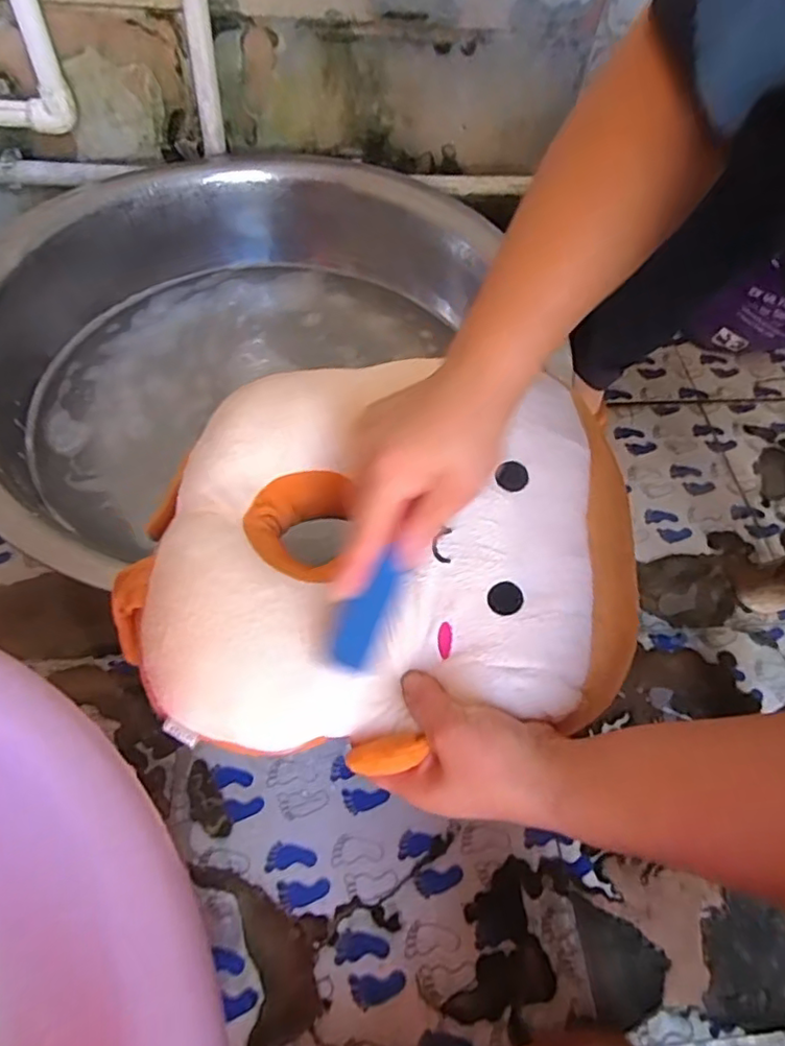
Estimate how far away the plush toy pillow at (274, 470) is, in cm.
40.1
